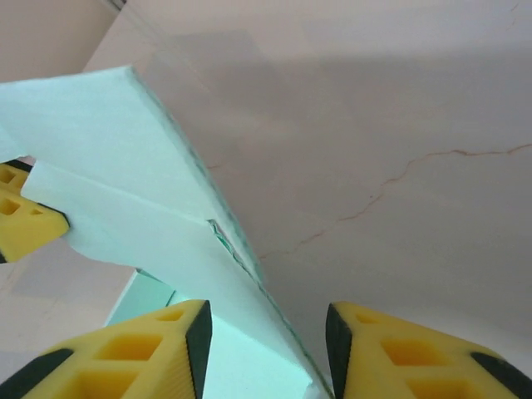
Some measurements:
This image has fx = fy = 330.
How far in front of the end effector tip, along its axis, is the thin brown crack seen at [514, 150]?
=> 0.099 meters from the fingertips.
Based on this wrist cam shot, is the thin brown crack seen at [514, 150] left of where the TCP is now? Write 1 for yes and 0 for no.
=> 0
Operator here: in the gripper camera, should I jog up or down to aim at the thin brown crack seen at [514, 150]?
=> It has to go up to point at the thin brown crack seen at [514, 150].
